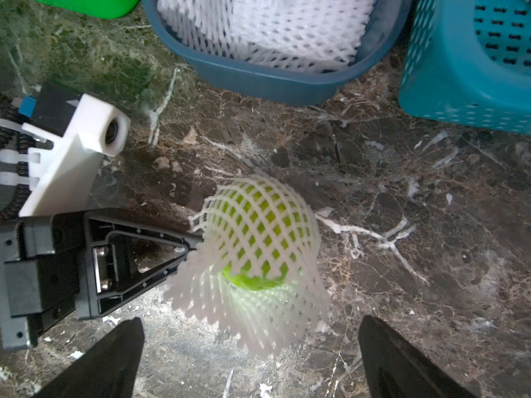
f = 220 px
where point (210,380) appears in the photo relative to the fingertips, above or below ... below
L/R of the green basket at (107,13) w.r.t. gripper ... left
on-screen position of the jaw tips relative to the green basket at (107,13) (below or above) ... below
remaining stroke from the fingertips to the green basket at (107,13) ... 18.1 centimeters
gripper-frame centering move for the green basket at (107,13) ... 12.4 centimeters to the left / 14.1 centimeters up
